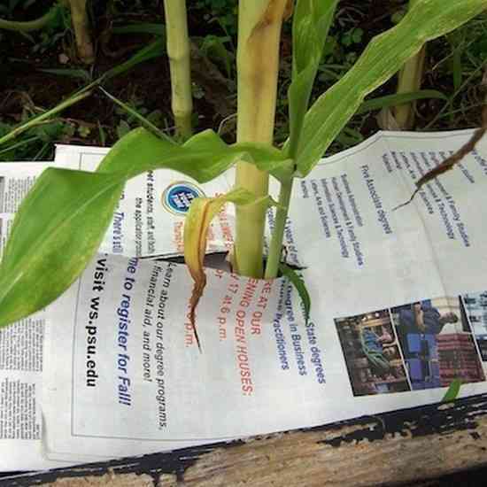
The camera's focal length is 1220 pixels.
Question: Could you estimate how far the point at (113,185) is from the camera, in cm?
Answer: 86.5 centimetres

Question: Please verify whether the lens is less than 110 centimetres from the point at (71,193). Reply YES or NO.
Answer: YES

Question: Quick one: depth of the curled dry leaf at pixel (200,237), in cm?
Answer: 94.1 centimetres

